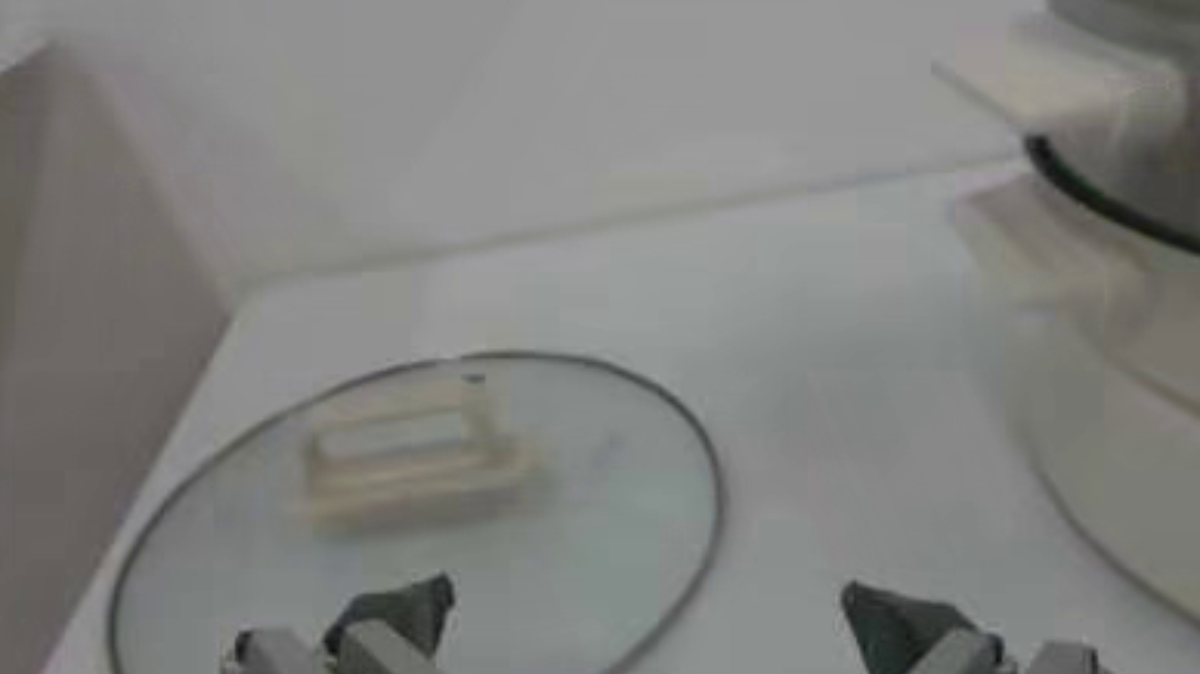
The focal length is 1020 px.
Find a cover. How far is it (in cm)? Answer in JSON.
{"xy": [425, 520], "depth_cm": 47.4}
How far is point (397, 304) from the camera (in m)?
0.672
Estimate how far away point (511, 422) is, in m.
0.531
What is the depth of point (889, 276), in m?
0.603
